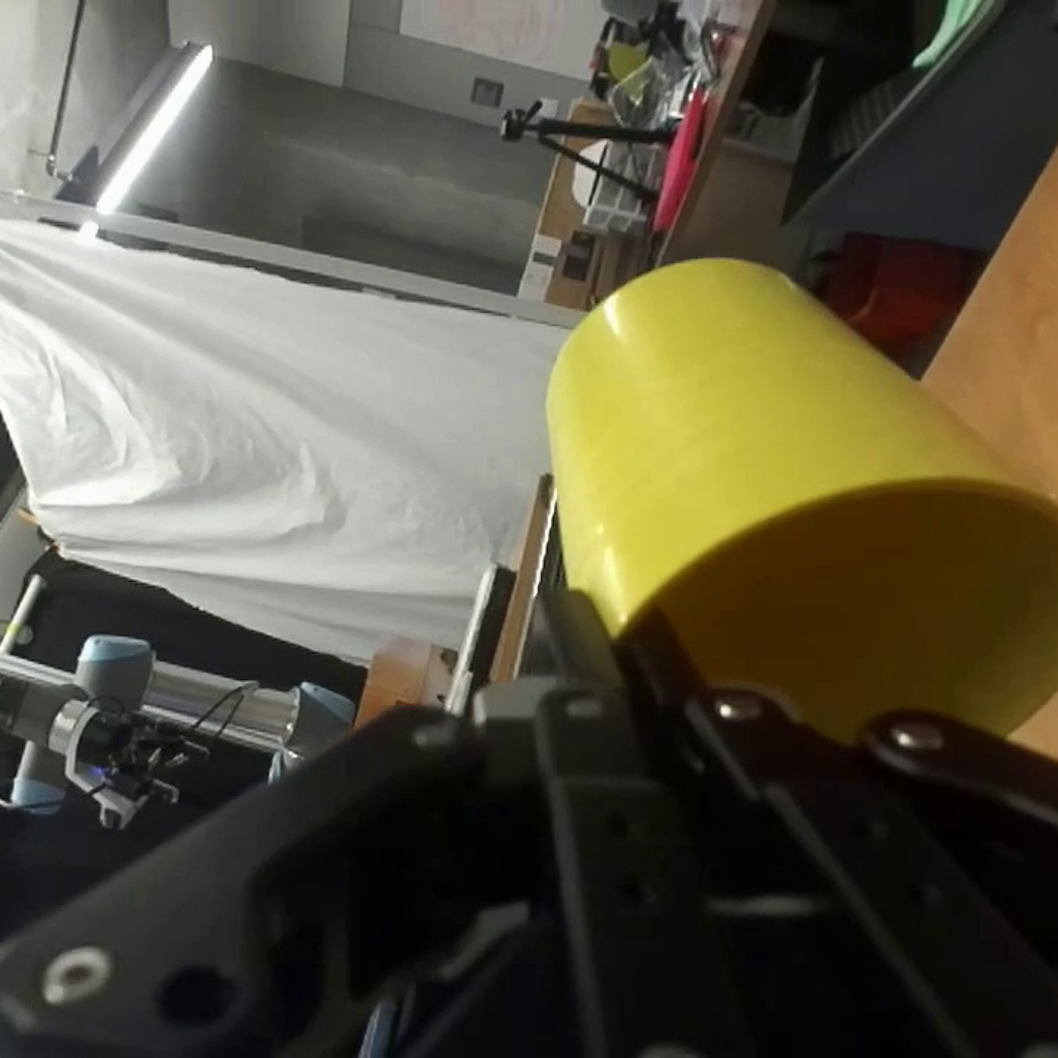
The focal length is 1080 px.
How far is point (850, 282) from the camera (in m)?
2.914
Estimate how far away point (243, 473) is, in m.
2.474
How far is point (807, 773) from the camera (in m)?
0.109
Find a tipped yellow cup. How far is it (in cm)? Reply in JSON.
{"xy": [769, 420], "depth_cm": 15.4}
